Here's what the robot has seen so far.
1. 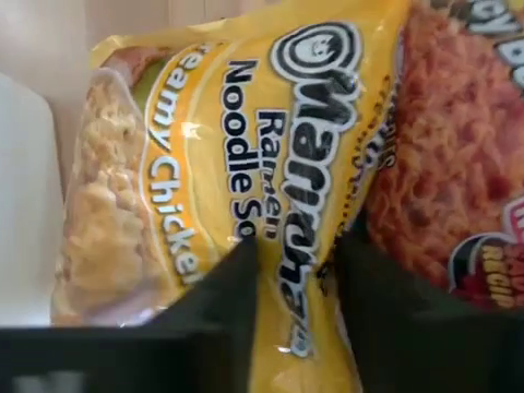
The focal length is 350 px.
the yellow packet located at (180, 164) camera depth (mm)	103
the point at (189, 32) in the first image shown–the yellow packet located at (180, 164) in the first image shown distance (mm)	45
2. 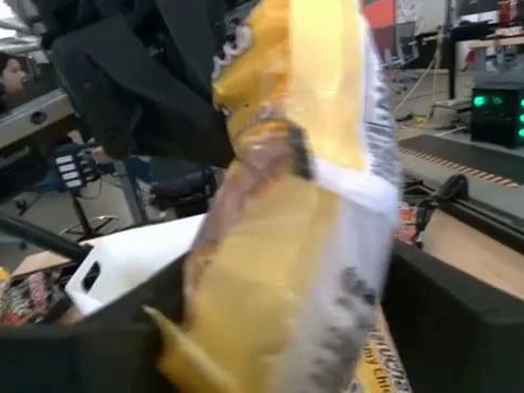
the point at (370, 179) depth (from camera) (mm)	64
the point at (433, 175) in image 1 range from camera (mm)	86
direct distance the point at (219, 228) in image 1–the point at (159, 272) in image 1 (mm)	23
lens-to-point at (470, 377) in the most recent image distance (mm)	64
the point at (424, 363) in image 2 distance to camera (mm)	78
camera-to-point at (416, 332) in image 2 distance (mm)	81
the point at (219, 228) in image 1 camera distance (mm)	102
